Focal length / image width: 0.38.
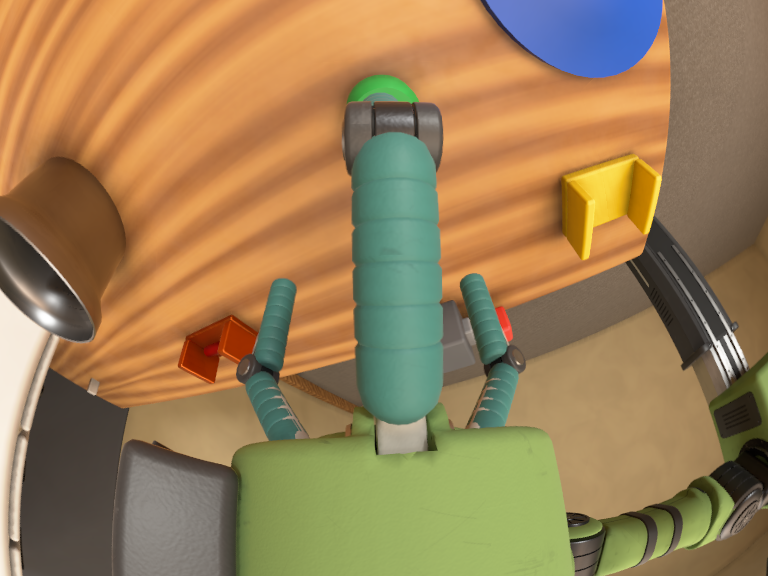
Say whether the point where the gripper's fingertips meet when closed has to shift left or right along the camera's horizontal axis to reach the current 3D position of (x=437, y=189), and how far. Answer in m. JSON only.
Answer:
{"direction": "right", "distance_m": 0.043}

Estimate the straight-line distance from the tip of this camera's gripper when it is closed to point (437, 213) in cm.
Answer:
8.8

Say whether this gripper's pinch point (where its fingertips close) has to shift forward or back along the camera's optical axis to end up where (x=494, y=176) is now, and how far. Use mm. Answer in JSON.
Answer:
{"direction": "forward", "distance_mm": 73}

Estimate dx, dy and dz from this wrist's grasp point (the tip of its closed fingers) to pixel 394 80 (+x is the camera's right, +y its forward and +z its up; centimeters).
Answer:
(0.8, 0.2, 9.1)

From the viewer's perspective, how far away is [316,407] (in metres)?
2.283

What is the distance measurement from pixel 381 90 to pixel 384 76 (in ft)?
0.061

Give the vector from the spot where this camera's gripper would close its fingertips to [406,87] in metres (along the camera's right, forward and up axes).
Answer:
(0.015, 0.005, 0.088)

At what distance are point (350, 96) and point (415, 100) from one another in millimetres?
36

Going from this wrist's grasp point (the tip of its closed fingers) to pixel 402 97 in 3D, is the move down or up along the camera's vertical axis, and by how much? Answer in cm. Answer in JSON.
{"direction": "up", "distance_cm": 8.0}

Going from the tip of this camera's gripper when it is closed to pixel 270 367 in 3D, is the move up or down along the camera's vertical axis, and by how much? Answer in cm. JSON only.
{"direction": "down", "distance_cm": 5.7}

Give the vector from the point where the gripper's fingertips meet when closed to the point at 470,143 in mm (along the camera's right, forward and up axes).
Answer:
(63, 52, 79)

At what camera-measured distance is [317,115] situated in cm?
15.9

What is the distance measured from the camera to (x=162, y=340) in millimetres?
342

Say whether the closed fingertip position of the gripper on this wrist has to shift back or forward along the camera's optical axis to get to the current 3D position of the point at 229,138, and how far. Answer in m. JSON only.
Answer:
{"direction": "forward", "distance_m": 0.031}

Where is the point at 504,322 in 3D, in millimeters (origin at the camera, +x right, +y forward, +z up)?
(128, 290, -37)

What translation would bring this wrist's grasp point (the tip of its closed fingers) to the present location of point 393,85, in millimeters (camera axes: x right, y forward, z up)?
(7, 1, 86)

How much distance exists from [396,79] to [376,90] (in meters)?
0.020

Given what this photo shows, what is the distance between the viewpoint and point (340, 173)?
0.193 metres

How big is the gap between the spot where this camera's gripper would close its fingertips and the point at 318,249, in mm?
129

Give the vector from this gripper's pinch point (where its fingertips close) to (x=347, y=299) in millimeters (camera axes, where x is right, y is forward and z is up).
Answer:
(-36, 172, -34)
